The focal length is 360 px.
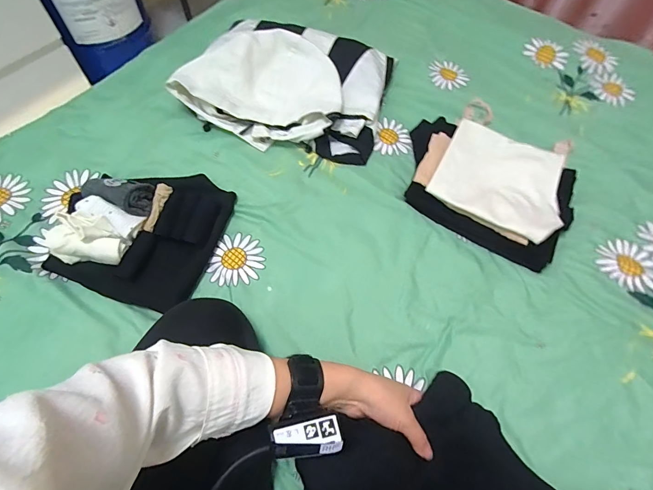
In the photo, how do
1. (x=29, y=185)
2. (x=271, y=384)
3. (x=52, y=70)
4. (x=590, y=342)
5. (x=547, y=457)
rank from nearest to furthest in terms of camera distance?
1. (x=271, y=384)
2. (x=547, y=457)
3. (x=590, y=342)
4. (x=29, y=185)
5. (x=52, y=70)

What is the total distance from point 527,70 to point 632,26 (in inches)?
27.59

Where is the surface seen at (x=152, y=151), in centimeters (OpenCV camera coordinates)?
(-30.9, -16.7, 63.1)

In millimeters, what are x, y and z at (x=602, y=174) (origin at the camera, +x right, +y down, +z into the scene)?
(495, -127, 652)

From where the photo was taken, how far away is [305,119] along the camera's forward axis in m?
0.634

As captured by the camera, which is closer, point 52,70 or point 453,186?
point 453,186

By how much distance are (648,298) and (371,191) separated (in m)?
0.453

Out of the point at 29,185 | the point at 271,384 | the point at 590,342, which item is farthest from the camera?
the point at 29,185

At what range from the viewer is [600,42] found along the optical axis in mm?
827

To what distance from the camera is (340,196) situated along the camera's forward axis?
0.606 meters

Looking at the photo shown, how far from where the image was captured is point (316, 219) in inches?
23.04

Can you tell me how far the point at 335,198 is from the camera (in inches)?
23.71

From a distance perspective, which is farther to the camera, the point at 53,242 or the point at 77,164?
the point at 77,164

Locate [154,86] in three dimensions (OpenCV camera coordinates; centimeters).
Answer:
(-33.7, -31.0, 69.3)

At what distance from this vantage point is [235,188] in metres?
0.609

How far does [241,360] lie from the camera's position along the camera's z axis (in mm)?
343

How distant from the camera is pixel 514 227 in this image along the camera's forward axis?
557 millimetres

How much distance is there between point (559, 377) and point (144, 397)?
514 millimetres

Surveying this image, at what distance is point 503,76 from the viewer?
0.774 metres

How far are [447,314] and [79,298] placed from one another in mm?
526

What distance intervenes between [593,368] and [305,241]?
1.459ft

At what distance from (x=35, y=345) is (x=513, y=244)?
70.2cm

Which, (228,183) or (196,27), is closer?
(228,183)
